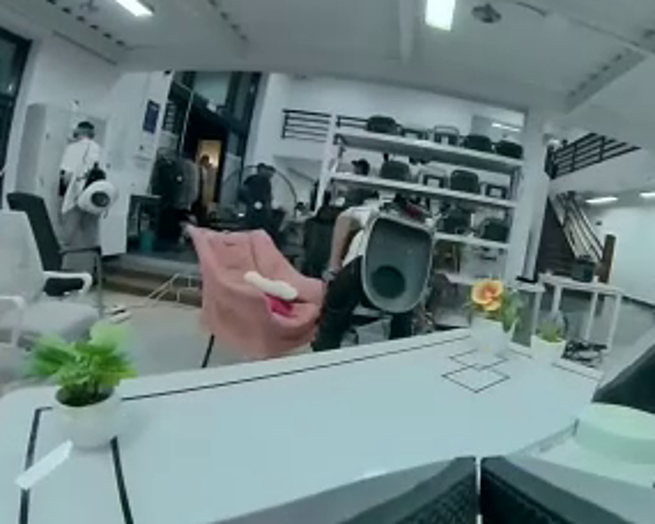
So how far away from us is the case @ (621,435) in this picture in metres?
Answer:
0.10 meters
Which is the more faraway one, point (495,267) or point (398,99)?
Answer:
Point (398,99)
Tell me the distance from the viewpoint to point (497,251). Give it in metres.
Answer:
3.39 meters
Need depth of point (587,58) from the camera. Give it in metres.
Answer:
2.38 meters
